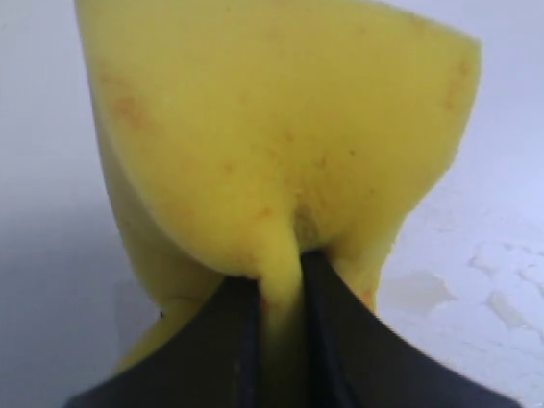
What depth would a depth sensor at the camera report for the spot at (266, 337)? In mm, please.
=> Seen from the camera, the spot at (266, 337) lies at a depth of 99 mm.
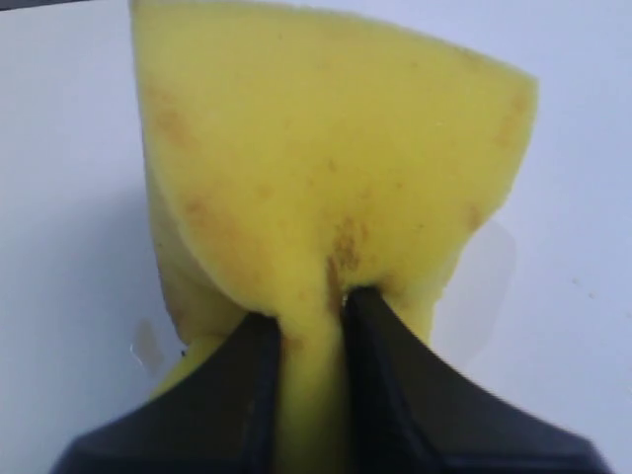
What depth would a depth sensor at the camera report for the spot at (561, 395)? In mm, please.
=> Seen from the camera, the spot at (561, 395) lies at a depth of 152 mm.
